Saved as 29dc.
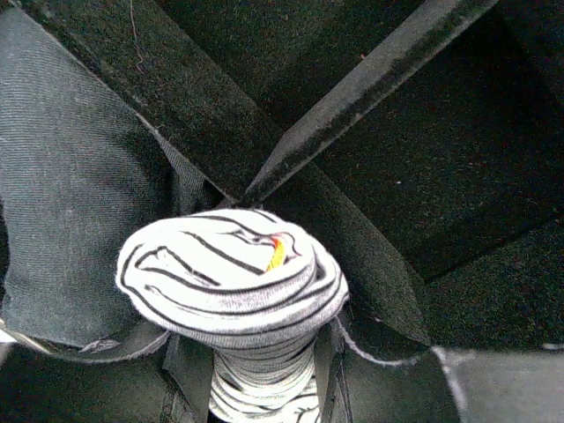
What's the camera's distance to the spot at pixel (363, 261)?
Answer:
120 millimeters.
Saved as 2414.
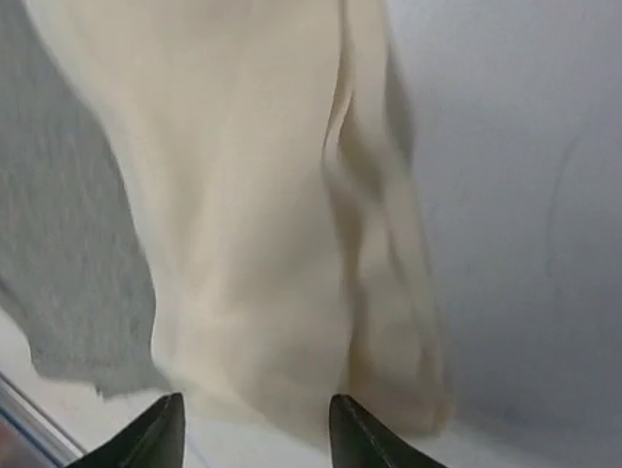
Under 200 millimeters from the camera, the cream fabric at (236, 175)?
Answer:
Yes.
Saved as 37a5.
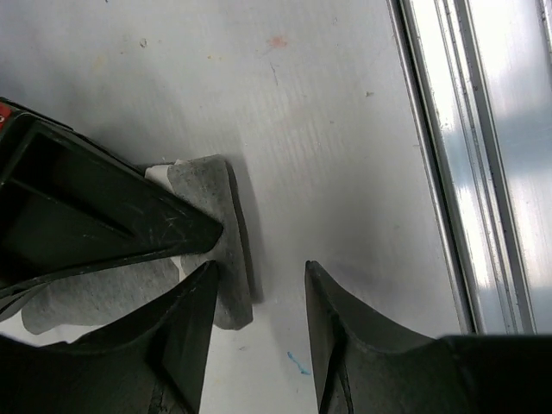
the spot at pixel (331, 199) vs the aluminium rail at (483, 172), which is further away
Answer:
The spot at pixel (331, 199).
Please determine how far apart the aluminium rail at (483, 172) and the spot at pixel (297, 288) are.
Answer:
97 millimeters.
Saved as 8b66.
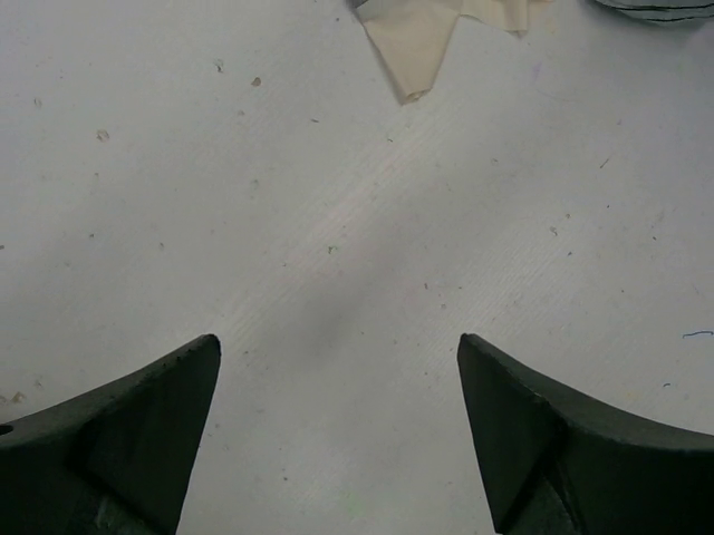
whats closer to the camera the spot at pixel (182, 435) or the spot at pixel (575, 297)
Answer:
The spot at pixel (182, 435).
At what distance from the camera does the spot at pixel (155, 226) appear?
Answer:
289 millimeters.
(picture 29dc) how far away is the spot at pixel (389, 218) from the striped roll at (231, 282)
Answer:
90 millimeters.
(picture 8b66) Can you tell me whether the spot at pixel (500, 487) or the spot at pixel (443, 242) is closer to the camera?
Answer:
The spot at pixel (500, 487).
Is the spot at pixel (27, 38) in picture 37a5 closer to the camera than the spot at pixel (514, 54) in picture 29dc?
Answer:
No.
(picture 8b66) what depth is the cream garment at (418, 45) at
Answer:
303 millimeters.
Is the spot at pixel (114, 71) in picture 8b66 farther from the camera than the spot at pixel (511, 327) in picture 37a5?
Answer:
Yes.
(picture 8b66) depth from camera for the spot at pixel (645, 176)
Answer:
315 millimeters.
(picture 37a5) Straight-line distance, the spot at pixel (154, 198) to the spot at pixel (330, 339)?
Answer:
95 millimeters.
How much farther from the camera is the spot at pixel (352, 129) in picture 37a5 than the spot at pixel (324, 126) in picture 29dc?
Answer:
70 millimeters.
